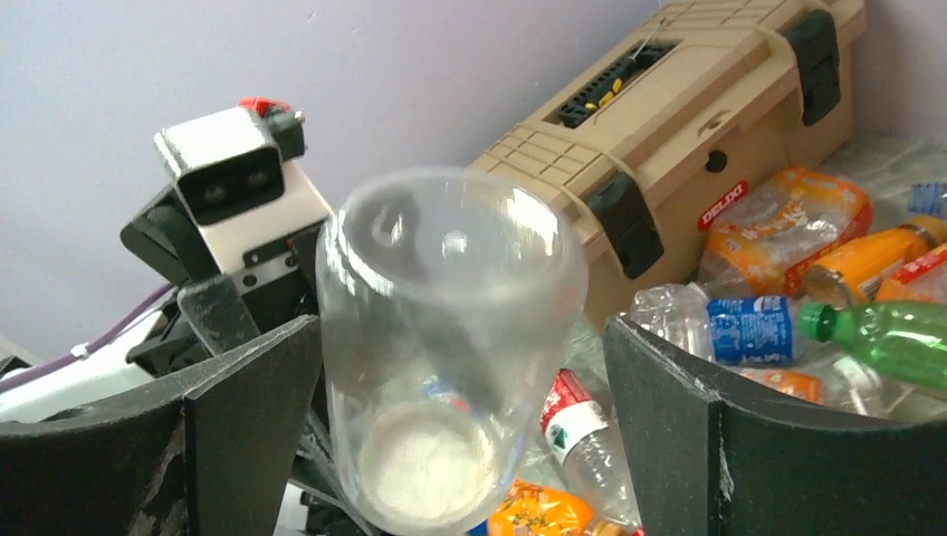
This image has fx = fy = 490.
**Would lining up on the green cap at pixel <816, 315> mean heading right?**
yes

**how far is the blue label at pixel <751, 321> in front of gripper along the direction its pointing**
Roughly 6.5 inches.

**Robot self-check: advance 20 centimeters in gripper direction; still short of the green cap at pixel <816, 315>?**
no

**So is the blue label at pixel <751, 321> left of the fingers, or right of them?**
Hmm, right.

